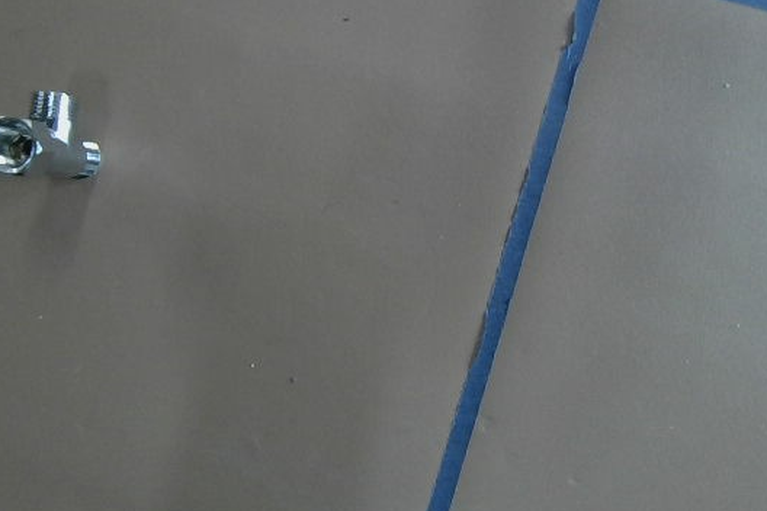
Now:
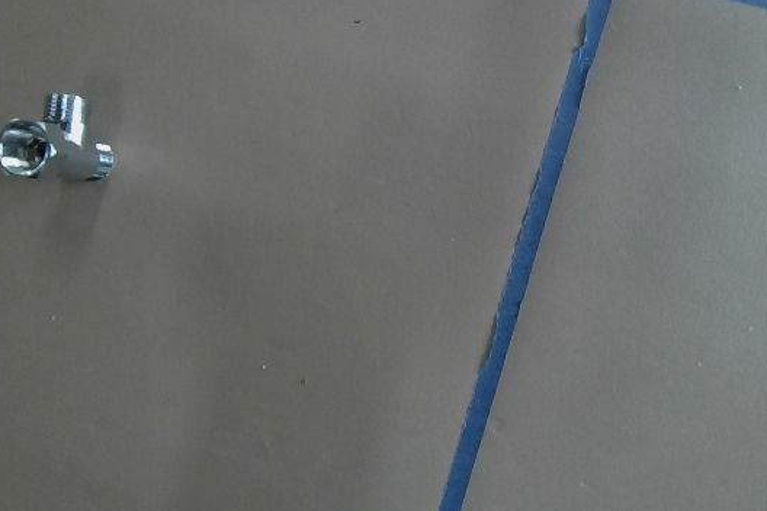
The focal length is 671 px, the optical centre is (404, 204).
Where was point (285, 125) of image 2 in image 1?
[274, 123]
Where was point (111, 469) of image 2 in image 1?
[98, 469]
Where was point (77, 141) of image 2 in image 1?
[64, 139]
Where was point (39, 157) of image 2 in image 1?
[25, 155]
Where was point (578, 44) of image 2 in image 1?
[567, 42]
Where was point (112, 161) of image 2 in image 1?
[99, 159]
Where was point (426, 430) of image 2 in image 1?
[415, 428]
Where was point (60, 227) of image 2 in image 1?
[47, 225]
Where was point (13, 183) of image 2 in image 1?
[0, 181]
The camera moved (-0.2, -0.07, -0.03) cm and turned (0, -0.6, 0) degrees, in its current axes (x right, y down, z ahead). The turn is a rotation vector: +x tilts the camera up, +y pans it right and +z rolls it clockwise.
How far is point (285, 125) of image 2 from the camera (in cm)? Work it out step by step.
Match in image 1: (274, 123)
Lens distortion: small
Without the rotation = (274, 123) rotated by (0, 0.6, 0) degrees = (281, 123)
Disparity in x = 281 - 285 = -4 px, too small to triangulate
Depth ≈ 33.2 cm
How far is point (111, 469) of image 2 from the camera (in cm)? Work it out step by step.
Match in image 1: (98, 469)
Lens distortion: small
Without the rotation = (98, 469) rotated by (0, 0.6, 0) degrees = (106, 468)
Disparity in x = 106 - 111 = -5 px, too small to triangulate
Depth ≈ 33.7 cm
